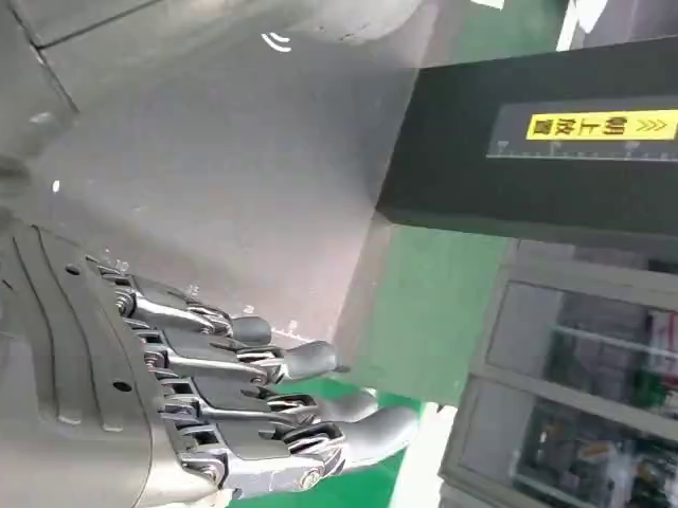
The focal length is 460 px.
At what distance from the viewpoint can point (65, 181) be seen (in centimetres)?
21.9

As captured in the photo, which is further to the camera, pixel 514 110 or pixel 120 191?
pixel 514 110

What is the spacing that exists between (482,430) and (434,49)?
2.565 meters

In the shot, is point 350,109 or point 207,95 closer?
point 207,95

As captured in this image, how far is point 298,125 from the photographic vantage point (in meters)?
0.345

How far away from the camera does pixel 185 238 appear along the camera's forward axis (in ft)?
0.919

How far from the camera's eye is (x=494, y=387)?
2676 millimetres

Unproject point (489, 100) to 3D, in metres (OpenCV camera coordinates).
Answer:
(0.132, -0.136, 0.408)

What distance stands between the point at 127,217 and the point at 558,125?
0.324 meters

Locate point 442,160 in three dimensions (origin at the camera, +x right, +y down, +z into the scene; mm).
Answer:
(93, -84, 417)

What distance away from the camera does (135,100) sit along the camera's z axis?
0.793 ft

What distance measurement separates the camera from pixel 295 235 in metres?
0.360

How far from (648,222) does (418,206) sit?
172mm

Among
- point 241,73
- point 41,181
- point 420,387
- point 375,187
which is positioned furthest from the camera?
point 420,387

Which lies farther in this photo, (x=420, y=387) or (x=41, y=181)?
(x=420, y=387)

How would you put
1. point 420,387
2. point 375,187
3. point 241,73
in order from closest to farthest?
point 241,73
point 375,187
point 420,387

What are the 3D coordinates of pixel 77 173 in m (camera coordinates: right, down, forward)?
(-0.131, -0.041, 0.223)

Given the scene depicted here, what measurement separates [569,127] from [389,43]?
0.175 m

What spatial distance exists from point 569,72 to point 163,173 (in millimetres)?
326

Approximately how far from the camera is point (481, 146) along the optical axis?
39.9 cm

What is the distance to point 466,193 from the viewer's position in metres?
0.393

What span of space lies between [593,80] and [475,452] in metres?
2.637

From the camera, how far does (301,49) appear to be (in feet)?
1.104
